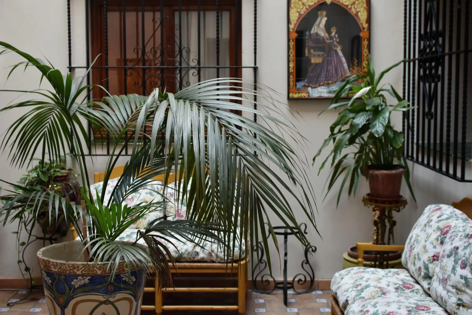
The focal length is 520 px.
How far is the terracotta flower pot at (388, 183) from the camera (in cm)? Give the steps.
Endpoints: (368, 173), (403, 173)
Actual span: about 24.2 cm
Span in pixels = 403 - 368 = 35 px
Distance = focal length * actual span / span in pixels = 520 * 24.2 / 35 = 359.5 cm
